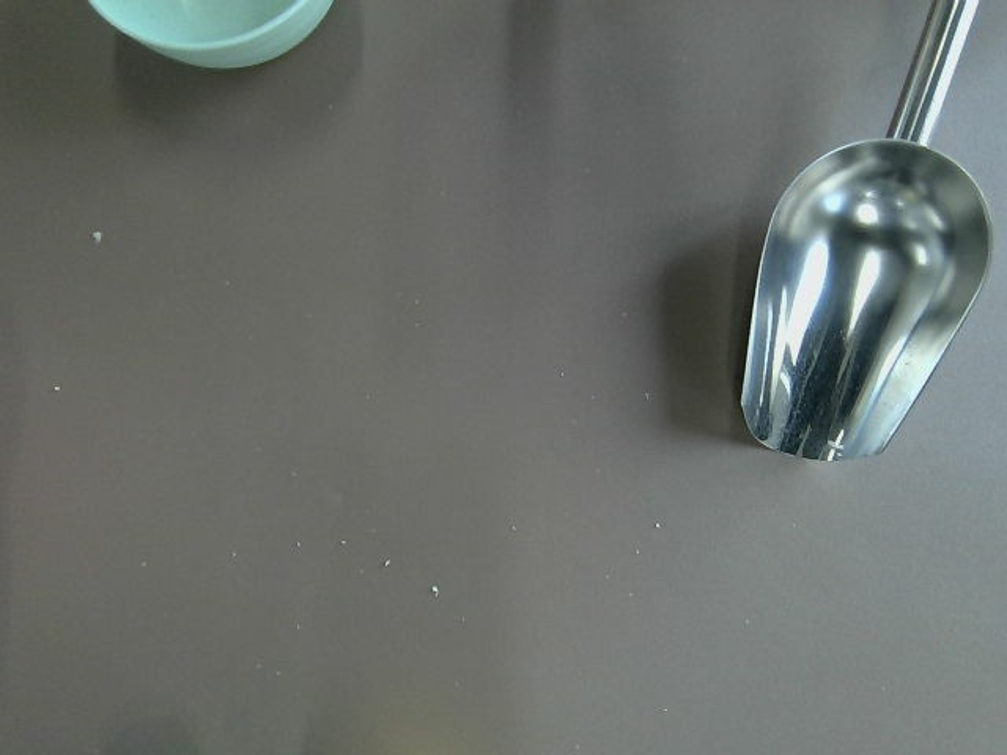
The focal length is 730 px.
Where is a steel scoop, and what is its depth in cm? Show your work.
Pixel: (875, 252)
Opposite edges: (795, 179), (978, 284)
Apparent size = sqrt((978 - 795)^2 + (284 - 179)^2) = 211 px
True size ≈ 9.2 cm
Distance from the camera = focal length * true size / apparent size = 730 * 9.2 / 211 = 31.8 cm
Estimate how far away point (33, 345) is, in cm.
37.9
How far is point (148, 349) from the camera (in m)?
0.376
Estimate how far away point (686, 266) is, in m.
0.366
